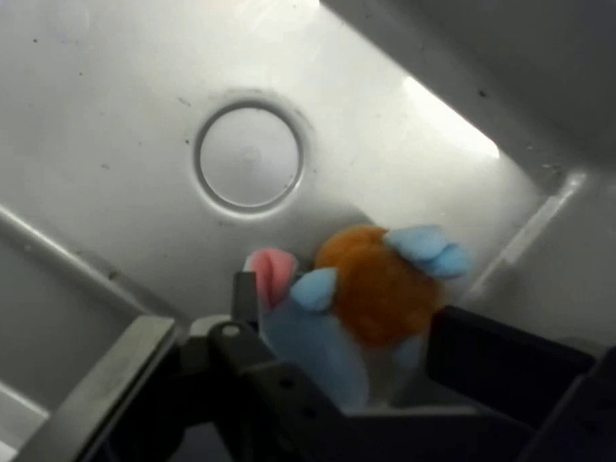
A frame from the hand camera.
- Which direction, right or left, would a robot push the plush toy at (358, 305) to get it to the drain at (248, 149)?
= left
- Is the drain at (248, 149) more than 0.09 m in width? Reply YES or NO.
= NO.
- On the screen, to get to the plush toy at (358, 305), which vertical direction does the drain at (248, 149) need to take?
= down
